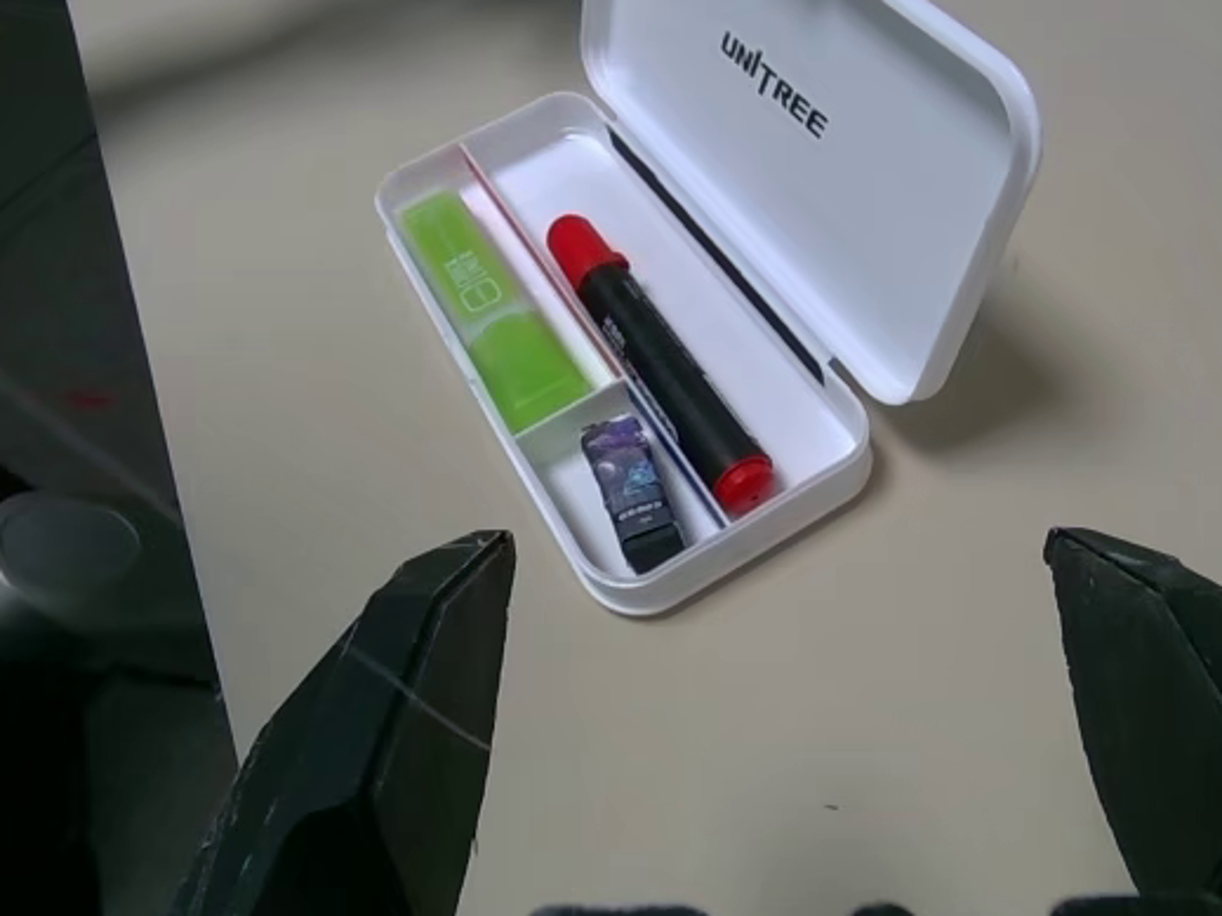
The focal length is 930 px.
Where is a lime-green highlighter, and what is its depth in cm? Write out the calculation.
Pixel: (530, 380)
Opposite edges: (455, 329), (518, 287)
Span in pixels = sqrt((518 - 455)^2 + (329 - 287)^2) = 76 px
True span ≈ 2.3 cm
Depth = focal length * true span / span in pixels = 930 * 2.3 / 76 = 28.1 cm
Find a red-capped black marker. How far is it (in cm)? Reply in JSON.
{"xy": [714, 441], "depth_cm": 24.5}
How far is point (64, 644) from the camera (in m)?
0.431
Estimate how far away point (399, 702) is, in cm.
8.6
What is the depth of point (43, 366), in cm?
136.5
